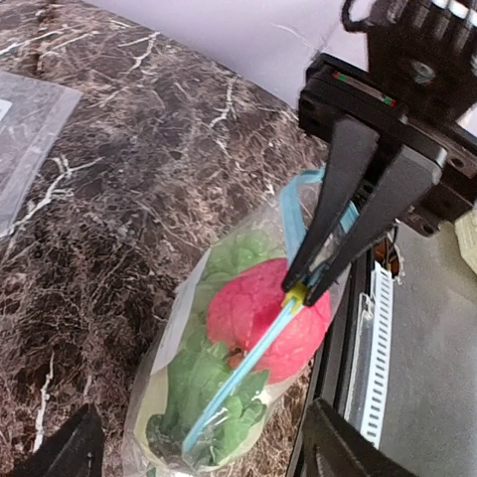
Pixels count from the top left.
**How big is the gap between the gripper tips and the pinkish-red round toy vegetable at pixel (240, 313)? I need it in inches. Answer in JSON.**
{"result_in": 3.0}

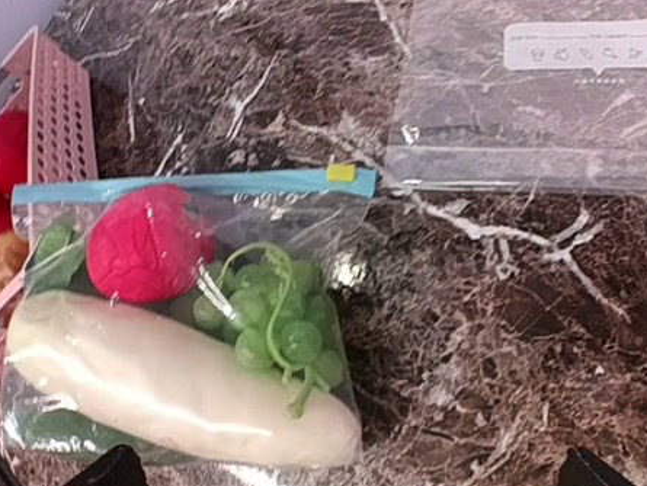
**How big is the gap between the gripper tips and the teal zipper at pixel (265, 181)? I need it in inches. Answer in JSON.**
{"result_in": 7.6}

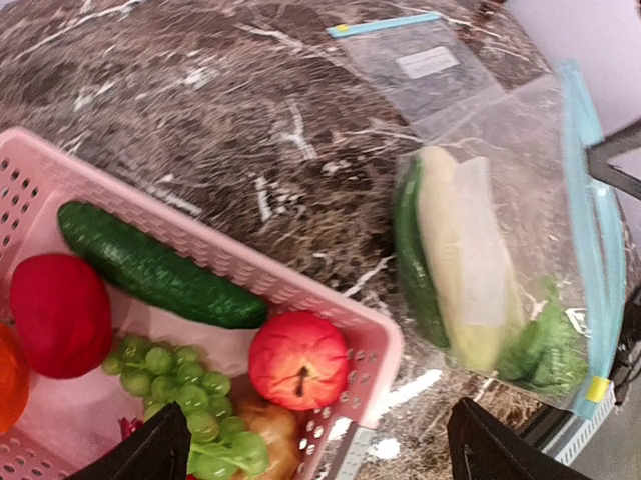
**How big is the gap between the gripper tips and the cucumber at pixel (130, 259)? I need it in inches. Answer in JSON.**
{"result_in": 6.5}

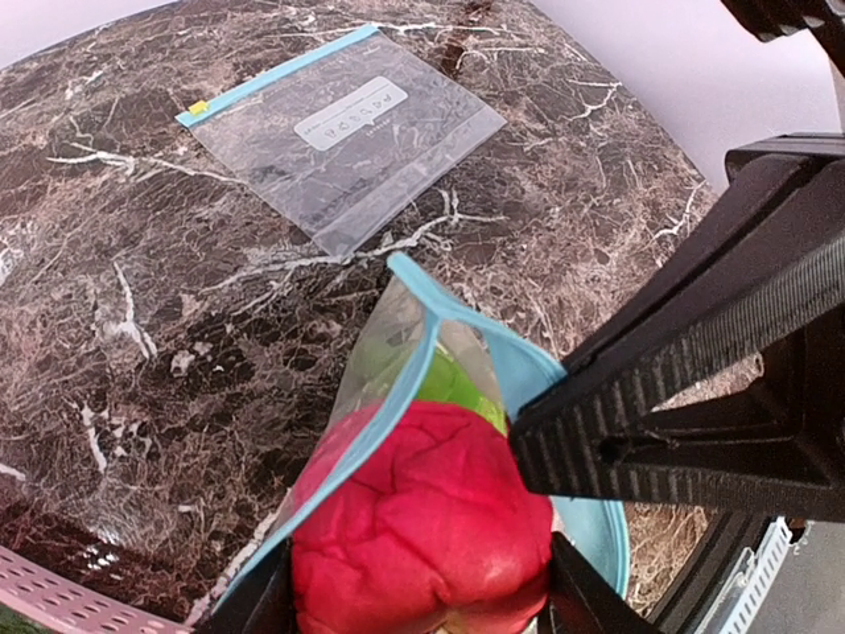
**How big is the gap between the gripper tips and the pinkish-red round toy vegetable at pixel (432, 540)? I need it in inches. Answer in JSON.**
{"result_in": 1.1}

